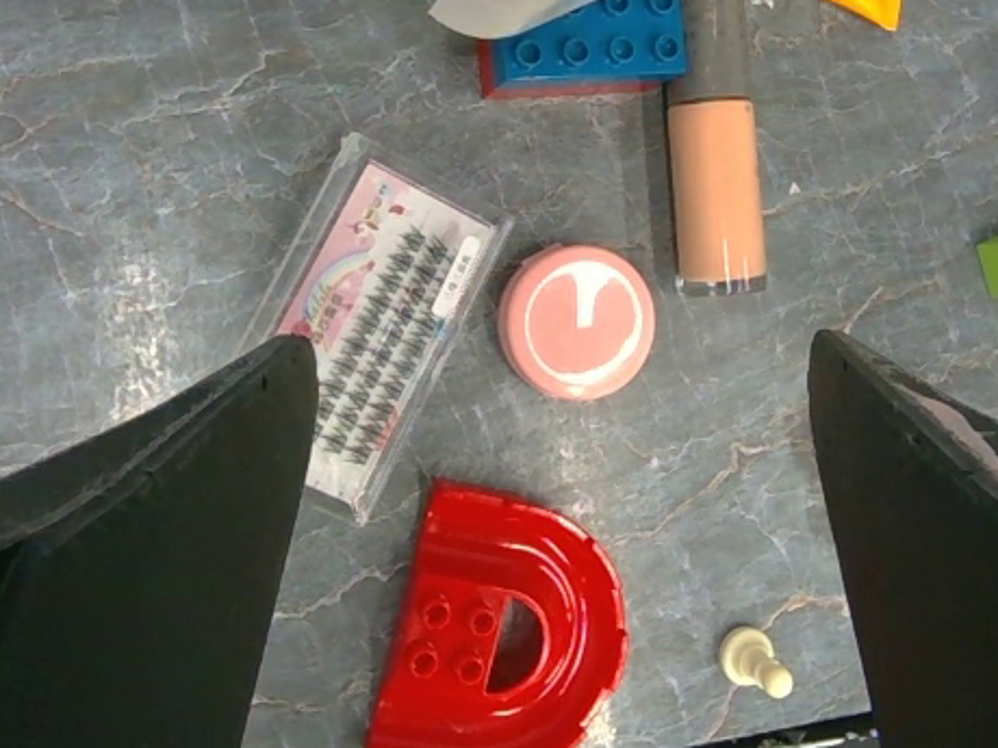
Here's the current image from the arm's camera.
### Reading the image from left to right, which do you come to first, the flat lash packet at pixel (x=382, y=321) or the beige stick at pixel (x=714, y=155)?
the flat lash packet

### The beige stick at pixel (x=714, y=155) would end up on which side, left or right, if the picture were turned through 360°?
right

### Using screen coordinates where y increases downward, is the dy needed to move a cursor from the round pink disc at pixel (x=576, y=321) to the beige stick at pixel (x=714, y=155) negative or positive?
negative

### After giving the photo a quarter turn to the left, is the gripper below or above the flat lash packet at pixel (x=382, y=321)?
above

